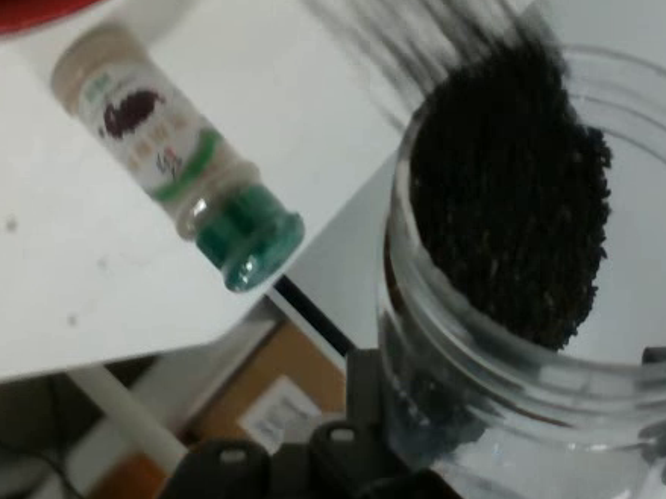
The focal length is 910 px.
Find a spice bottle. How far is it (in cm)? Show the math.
Location: (108, 85)
Edges: (74, 43), (279, 267)
Size in pixels = √((279 − 74)² + (267 − 43)²) = 304 px
Physical size ≈ 10.8 cm
Distance from the camera = focal length × physical size ÷ size in pixels = 910 × 10.8 ÷ 304 = 32.3 cm
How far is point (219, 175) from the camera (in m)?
0.323
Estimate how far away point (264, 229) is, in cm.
31.9
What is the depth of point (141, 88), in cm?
33.0
